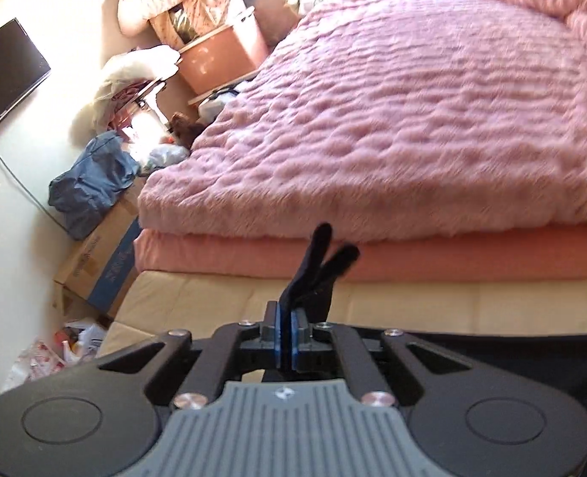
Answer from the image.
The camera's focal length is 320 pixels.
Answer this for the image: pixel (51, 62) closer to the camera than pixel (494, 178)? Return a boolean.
false
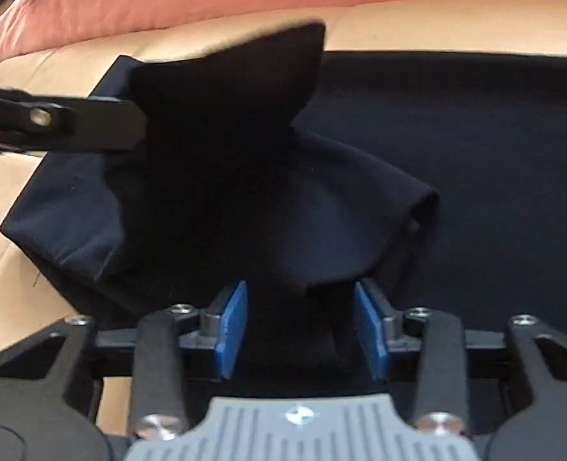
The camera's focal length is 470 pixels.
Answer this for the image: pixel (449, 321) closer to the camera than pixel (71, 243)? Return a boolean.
true
